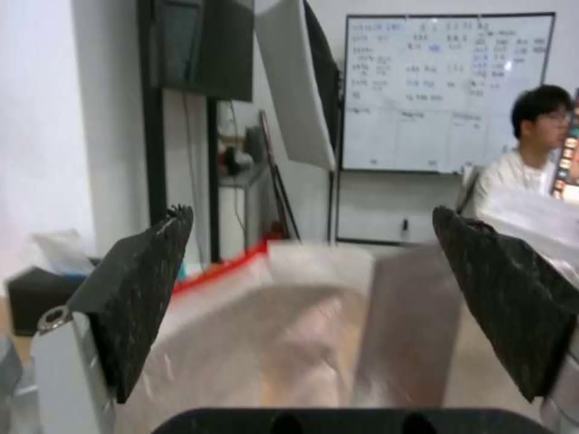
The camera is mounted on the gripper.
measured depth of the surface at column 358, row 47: 2.51 meters
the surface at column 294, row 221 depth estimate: 3.05 meters
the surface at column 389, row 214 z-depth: 2.95 meters
